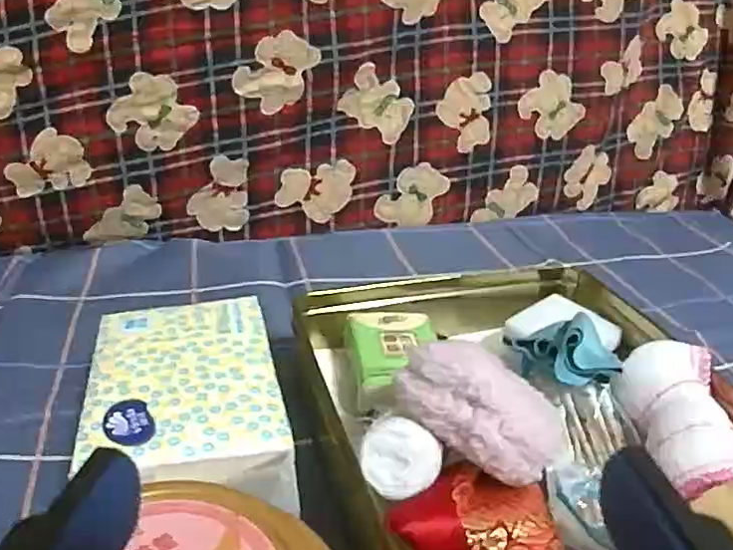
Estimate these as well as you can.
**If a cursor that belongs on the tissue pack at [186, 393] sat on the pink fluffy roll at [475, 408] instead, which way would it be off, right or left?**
right

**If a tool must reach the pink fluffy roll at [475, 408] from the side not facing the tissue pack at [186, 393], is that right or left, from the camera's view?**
right

